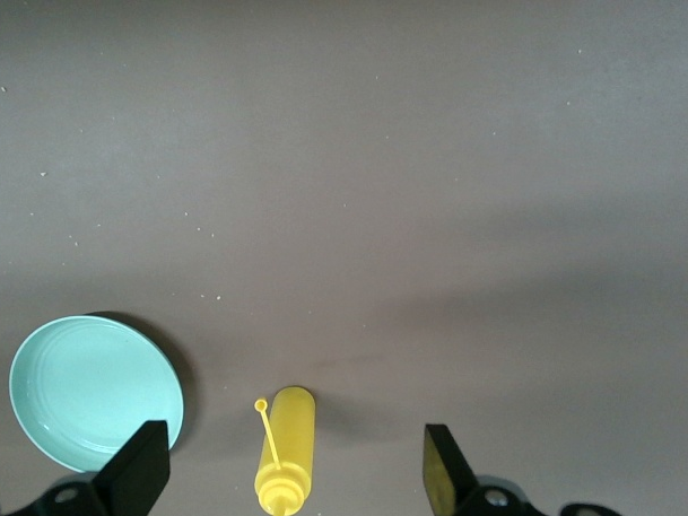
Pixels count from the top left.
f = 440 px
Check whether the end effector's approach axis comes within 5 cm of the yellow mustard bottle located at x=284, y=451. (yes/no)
no
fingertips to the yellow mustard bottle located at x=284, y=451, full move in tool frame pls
left 2.7 cm, down 12.0 cm, forward 20.3 cm
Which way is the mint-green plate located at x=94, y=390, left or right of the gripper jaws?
left
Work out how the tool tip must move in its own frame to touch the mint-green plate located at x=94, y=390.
left 26.0 cm, down 11.6 cm, forward 33.3 cm
